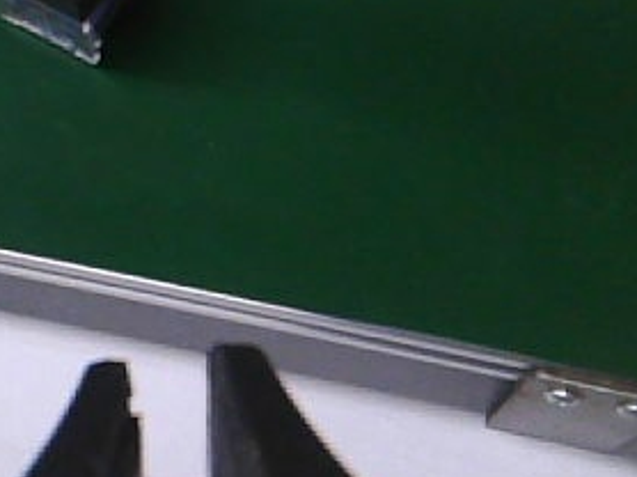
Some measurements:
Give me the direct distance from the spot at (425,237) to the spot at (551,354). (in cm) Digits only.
3.8

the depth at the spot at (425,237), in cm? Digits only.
27.4

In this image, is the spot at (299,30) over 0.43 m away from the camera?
no

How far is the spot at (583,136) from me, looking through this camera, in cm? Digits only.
28.5

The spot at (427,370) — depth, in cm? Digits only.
30.1

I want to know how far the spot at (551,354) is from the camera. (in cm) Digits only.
26.7

